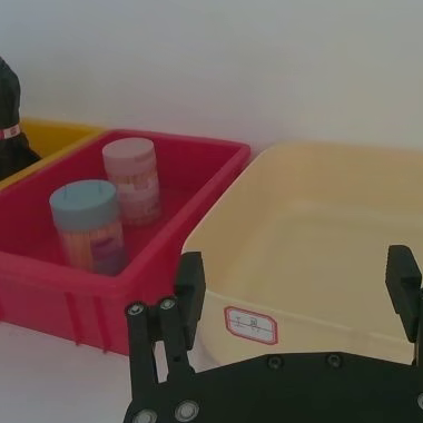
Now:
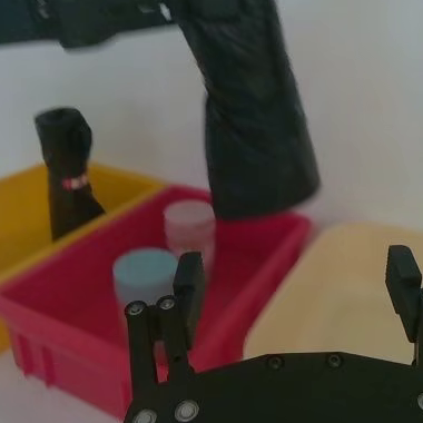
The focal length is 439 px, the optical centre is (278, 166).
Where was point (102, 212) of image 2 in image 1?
[39, 158]
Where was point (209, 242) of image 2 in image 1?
[152, 173]
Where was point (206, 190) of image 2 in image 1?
[144, 130]
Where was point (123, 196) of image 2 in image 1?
[61, 146]
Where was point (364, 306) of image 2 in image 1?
[307, 221]
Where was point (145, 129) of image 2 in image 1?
[76, 75]
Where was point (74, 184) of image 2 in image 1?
[6, 134]
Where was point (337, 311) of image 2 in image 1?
[282, 227]
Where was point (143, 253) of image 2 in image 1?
[80, 184]
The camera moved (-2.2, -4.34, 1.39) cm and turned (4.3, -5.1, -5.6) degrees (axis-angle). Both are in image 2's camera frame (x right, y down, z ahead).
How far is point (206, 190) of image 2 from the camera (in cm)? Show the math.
Match in image 1: (144, 130)
Lens distortion: small
Without the rotation = (144, 130) rotated by (-4.3, 5.1, 5.6) degrees = (189, 153)
Disparity in y = 153 - 190 = -37 px
Pixels from centre = 153 - 166 = -13 px
Depth = (focal length * move down - pixels from centre * move ahead) / disparity = (439 * (-4.34) - (-13) * 1.39) / (-37) = (-1905.26 - (-18.07)) / (-37) = -1887.19 / (-37) = 51.0 cm
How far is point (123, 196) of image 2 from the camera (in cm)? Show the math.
Match in image 1: (61, 146)
Lens distortion: small
Without the rotation = (61, 146) rotated by (-4.3, 5.1, 5.6) degrees = (109, 161)
Disparity in y = 161 - 196 = -35 px
Pixels from centre = 161 - 166 = -5 px
Depth = (focal length * move down - pixels from centre * move ahead) / disparity = (439 * (-4.34) - (-5) * 1.39) / (-35) = (-1905.26 - (-6.95)) / (-35) = -1898.31 / (-35) = 54.2 cm
